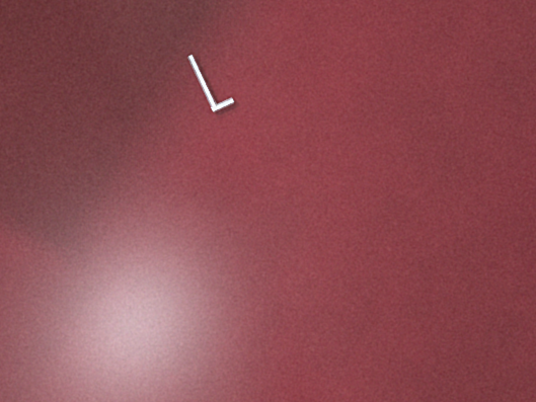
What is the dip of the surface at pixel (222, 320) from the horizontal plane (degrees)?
0

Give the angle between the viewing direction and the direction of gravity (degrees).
12

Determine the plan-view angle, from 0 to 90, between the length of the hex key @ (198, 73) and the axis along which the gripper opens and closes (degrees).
64

